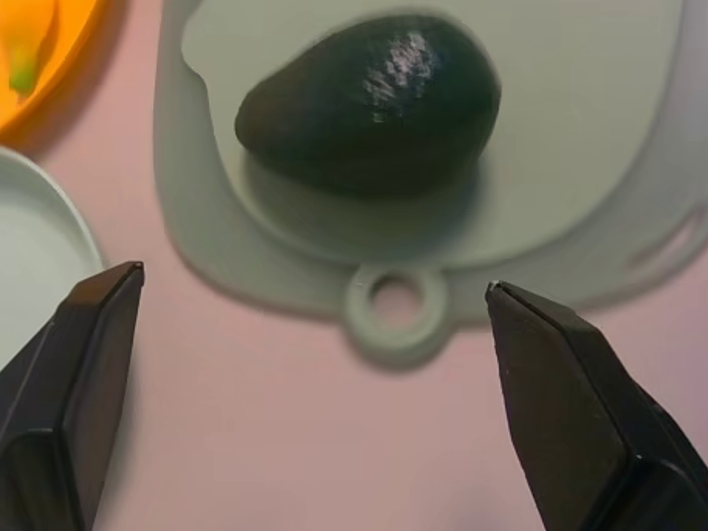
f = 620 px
For a two-finger grasp, how wide is the dark green avocado at pixel (384, 110) in centimetres? Number only.

7.4

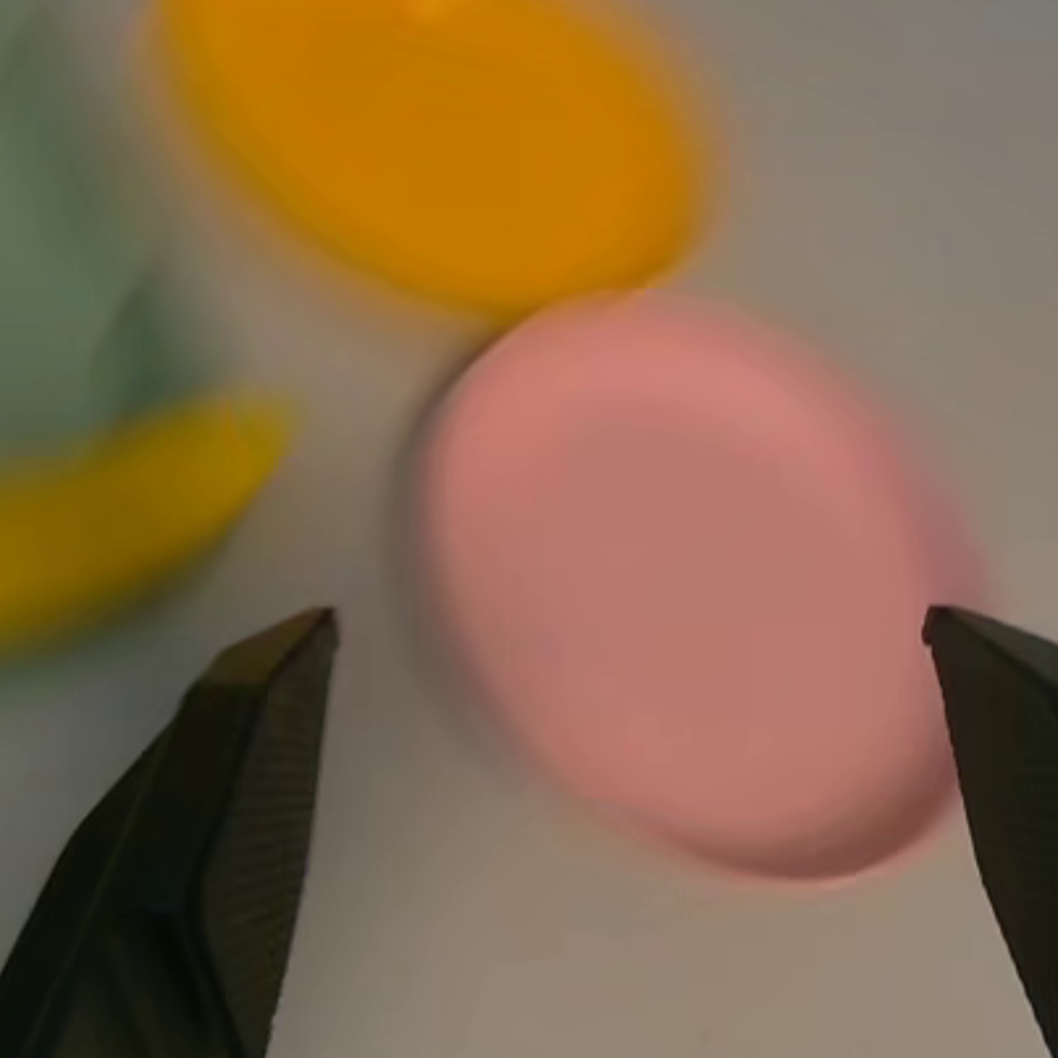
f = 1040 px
For a two-finger grasp, how wide is the pink plate at pixel (686, 544) in centimetres? Number only.

18.9

